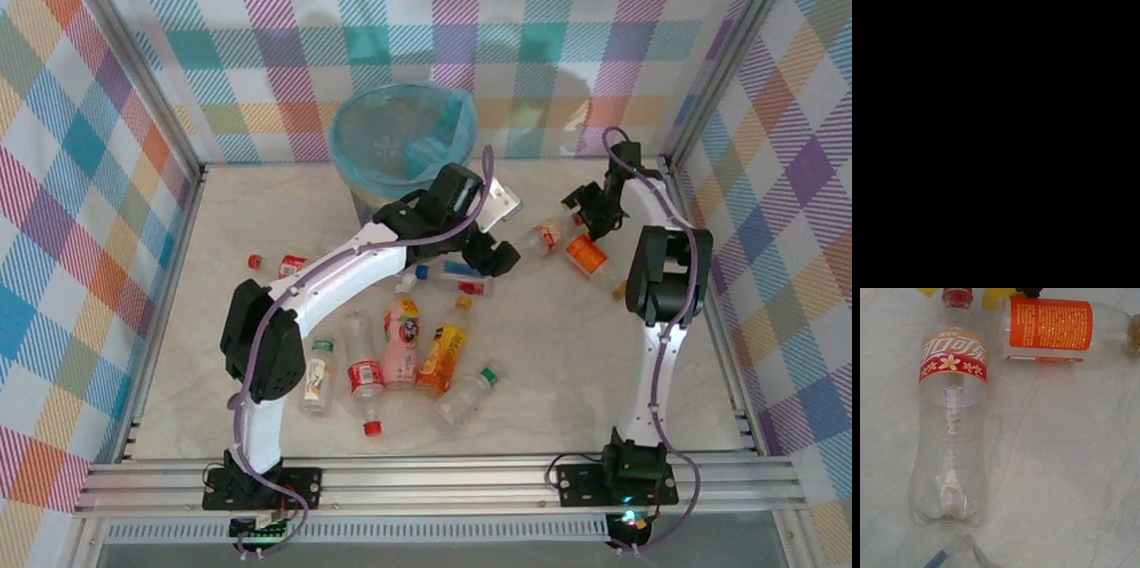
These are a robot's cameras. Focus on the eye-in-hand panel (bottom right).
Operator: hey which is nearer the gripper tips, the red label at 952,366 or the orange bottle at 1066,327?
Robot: red label
